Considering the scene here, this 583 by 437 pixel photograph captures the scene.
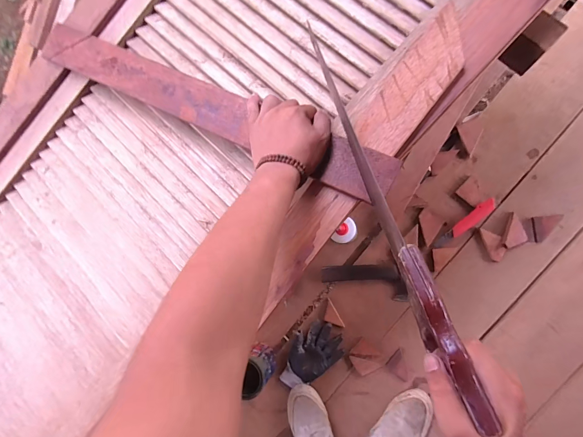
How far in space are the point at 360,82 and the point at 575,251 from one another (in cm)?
74.8

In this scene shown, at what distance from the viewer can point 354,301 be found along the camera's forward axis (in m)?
0.91

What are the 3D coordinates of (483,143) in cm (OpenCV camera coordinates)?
(51.4, -20.1, 83.6)

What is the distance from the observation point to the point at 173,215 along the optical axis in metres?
0.50

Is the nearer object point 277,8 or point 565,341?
point 277,8

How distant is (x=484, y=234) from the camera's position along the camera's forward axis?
32.36 inches

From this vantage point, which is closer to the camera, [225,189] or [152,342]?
[152,342]

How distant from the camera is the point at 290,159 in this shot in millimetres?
367

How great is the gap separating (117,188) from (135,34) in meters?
0.26

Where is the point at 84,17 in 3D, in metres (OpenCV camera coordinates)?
(-0.342, -0.332, 0.517)

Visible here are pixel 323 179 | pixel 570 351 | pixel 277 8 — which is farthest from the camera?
pixel 570 351

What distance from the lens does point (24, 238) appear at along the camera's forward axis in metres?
0.56

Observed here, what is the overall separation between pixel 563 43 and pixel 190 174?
94.1 centimetres

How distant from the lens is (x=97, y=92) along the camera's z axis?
1.765 feet

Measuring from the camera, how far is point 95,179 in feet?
1.75

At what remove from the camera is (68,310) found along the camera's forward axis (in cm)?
53.6

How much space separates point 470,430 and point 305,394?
704mm

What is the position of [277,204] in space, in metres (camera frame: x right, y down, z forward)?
(-0.015, -0.015, 0.327)

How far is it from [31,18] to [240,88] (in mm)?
1936

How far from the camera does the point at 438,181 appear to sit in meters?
0.86

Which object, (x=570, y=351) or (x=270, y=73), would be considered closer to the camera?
(x=270, y=73)

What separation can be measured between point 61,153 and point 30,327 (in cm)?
31.0

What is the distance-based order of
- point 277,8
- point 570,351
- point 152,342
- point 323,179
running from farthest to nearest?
point 570,351, point 277,8, point 323,179, point 152,342
